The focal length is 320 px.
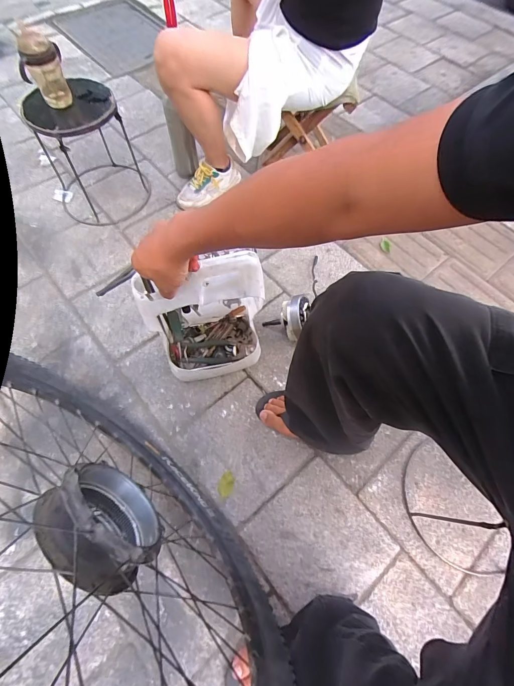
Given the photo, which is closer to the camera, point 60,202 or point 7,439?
point 7,439

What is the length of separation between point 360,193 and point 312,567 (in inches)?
27.72

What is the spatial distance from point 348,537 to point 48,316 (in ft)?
3.052

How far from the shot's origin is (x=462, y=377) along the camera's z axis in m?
0.343

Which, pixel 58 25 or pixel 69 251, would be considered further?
pixel 58 25

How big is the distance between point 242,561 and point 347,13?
1.115m

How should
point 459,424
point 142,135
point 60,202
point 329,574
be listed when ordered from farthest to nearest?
point 142,135 > point 60,202 > point 329,574 > point 459,424

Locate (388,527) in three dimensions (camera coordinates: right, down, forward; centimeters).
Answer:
(28.2, 39.5, 69.7)

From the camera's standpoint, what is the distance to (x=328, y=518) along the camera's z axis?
27.61 inches

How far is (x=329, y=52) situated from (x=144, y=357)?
33.57 inches

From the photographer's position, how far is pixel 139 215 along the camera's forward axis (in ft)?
3.356

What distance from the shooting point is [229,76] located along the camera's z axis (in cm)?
72.4

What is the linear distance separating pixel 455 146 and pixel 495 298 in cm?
96.5

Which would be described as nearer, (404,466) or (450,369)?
(450,369)

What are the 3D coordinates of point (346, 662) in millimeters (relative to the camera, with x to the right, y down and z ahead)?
(108, 389, 395)

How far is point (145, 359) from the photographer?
855mm

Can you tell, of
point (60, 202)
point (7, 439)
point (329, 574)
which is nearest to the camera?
point (329, 574)

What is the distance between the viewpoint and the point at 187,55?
2.140ft

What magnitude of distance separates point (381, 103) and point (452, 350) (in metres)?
1.391

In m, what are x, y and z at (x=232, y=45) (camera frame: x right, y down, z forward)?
(-0.052, -0.620, 0.677)

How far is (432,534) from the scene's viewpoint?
0.698m

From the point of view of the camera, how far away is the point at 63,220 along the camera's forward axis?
3.339 feet

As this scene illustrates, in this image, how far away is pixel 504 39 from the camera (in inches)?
57.79
